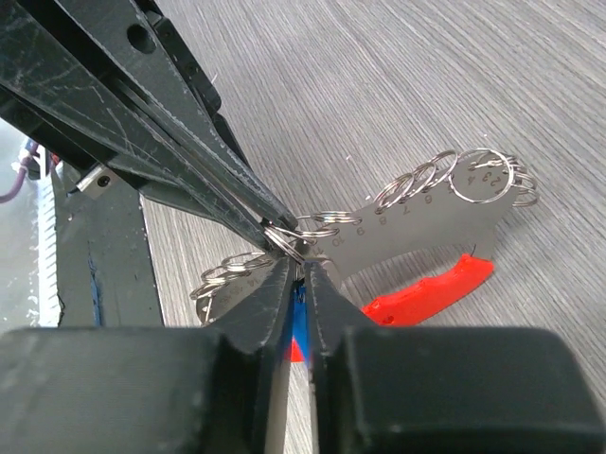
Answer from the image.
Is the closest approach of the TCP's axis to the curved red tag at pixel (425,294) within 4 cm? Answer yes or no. no
